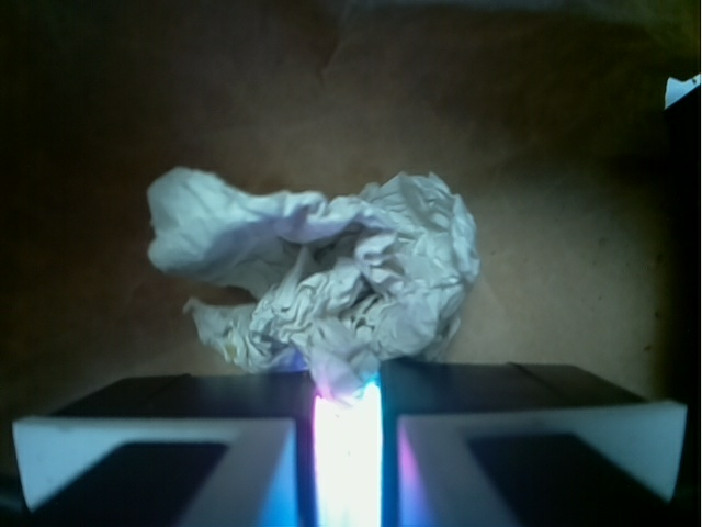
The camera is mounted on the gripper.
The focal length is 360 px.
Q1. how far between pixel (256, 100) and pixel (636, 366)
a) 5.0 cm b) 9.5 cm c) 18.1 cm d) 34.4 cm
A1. b

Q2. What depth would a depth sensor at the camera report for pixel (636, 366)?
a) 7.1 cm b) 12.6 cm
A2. a

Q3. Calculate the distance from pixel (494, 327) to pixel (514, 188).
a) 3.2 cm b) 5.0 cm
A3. a

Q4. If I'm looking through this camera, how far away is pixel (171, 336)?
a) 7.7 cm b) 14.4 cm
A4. a

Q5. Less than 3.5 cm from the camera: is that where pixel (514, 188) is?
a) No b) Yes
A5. a

